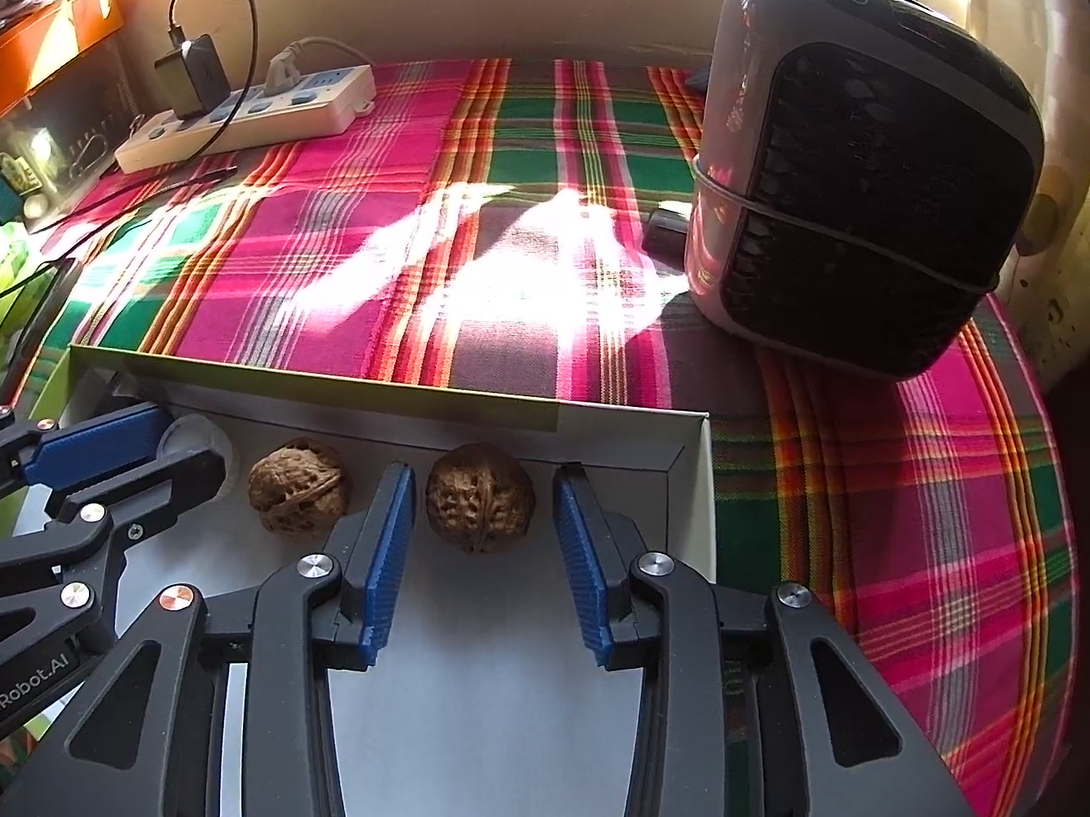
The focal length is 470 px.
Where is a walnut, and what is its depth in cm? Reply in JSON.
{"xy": [480, 494], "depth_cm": 11.0}
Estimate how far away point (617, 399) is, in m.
0.150
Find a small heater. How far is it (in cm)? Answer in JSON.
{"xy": [851, 266], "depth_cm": 10.4}
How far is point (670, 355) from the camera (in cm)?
15.7
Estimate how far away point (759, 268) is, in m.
0.123
